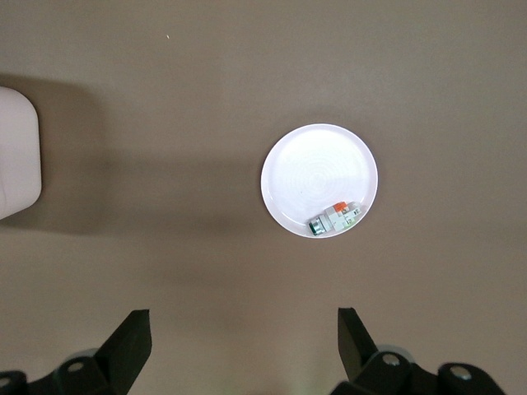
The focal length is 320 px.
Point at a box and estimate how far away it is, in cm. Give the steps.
Pixel: (16, 155)
Opposite edges: (20, 94), (20, 210)
Apparent size = 210 - 94 = 116 px
True size ≈ 18.0 cm
Distance = focal length · true size / apparent size = 320 · 18.0 / 116 = 49.7 cm
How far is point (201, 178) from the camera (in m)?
0.53
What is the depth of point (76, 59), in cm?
49.4
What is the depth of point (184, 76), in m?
0.49
